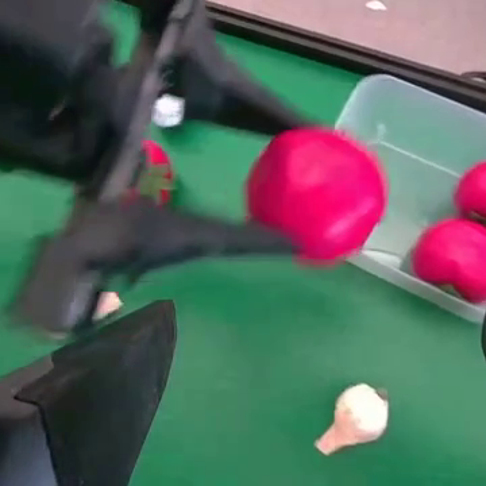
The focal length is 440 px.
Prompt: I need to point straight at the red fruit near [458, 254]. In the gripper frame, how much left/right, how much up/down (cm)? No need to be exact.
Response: The sideways and vertical offset from the gripper's axis to the red fruit near [458, 254] is 11 centimeters right and 6 centimeters down.

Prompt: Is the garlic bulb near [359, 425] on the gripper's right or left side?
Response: To bring the tool in line with the garlic bulb near [359, 425], nudge it right.

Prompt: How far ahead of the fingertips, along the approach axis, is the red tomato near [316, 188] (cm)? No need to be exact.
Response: In the gripper's forward direction, the gap from the tips to the red tomato near [316, 188] measures 9 centimeters.

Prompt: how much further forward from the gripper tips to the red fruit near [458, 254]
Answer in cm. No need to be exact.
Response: Depth-wise, along the approach, the red fruit near [458, 254] lies in front of the fingers by 20 centimeters.

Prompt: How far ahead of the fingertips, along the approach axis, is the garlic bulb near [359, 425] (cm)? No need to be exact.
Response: Along where the gripper points, the separation between its tips and the garlic bulb near [359, 425] is 16 centimeters.

